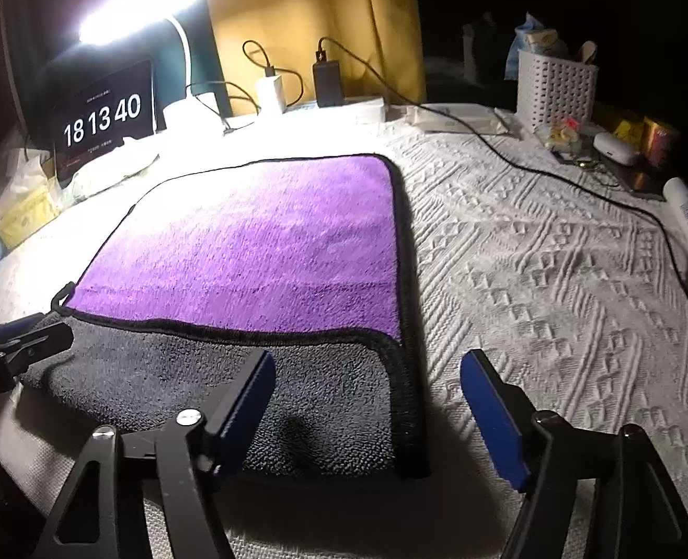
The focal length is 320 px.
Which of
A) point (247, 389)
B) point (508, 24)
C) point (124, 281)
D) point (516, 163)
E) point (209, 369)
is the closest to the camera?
point (247, 389)

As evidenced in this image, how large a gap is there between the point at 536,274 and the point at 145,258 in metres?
0.30

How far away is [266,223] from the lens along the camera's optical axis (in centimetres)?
24.7

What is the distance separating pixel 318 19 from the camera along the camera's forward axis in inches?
13.99

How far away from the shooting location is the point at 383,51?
15.29 inches

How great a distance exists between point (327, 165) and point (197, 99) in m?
0.28

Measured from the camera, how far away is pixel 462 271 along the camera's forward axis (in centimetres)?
19.3

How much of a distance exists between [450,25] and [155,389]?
0.55m

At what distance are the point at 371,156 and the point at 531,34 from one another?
0.28 meters

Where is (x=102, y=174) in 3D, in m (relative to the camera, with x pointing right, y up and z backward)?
(-0.360, 0.147, -0.358)

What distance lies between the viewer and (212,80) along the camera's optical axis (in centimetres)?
45.3

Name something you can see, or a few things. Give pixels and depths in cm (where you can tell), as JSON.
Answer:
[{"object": "white perforated plastic basket", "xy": [555, 88], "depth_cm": 29.4}, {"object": "lit white desk lamp", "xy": [137, 9]}, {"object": "black cable", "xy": [608, 200]}]

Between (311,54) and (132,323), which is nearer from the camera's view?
(132,323)

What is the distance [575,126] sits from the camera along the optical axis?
299 mm

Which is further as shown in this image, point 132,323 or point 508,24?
point 508,24

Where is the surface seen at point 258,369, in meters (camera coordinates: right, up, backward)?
(-0.028, -0.029, -0.099)

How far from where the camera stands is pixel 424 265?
202 millimetres

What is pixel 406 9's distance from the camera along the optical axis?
1.088 ft
